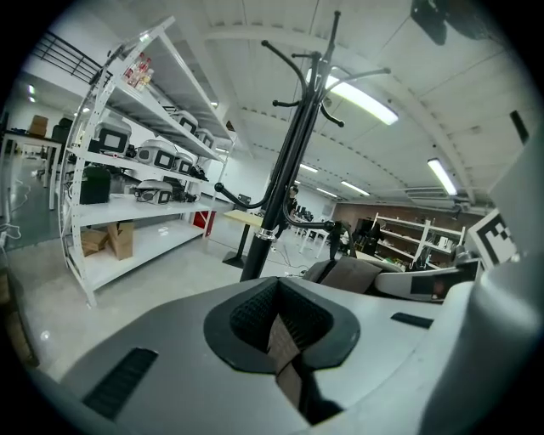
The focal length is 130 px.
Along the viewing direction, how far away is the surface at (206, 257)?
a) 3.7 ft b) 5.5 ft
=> b
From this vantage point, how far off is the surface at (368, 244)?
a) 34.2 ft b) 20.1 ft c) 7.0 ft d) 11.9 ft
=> d
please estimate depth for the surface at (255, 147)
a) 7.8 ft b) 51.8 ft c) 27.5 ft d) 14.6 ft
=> d
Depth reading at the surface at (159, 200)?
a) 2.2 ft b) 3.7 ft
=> b
